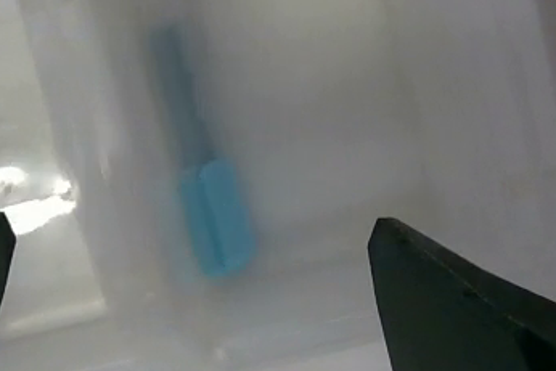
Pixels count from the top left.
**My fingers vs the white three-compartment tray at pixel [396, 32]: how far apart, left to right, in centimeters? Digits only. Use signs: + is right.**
+7.3

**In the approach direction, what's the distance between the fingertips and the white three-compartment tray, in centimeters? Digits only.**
10.0

